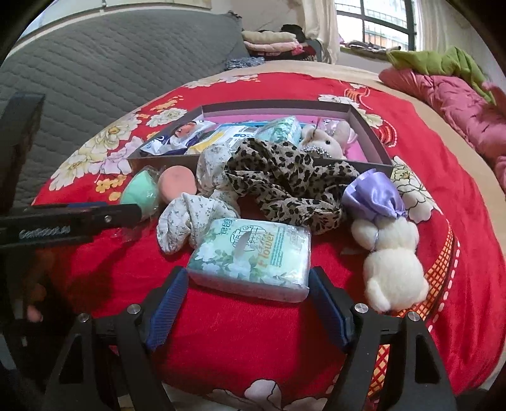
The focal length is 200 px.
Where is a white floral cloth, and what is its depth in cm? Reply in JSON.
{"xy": [189, 218], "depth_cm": 13.3}
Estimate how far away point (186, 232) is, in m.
0.13
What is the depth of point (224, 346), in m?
0.10
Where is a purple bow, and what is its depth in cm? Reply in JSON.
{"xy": [375, 196], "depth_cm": 10.8}
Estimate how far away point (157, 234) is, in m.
0.16
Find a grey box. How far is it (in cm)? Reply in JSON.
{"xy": [275, 105], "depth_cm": 32.4}
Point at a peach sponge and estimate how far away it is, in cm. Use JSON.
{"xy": [177, 183], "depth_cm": 16.8}
